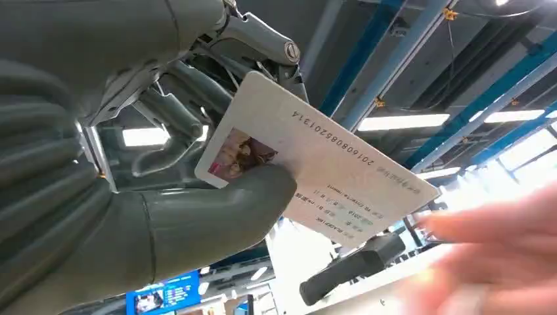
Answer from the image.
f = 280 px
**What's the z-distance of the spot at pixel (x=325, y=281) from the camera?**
It's about 48.3 centimetres away.

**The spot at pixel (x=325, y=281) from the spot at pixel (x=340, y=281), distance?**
3.0 centimetres

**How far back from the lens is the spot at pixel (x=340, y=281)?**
It's about 46.4 centimetres away.

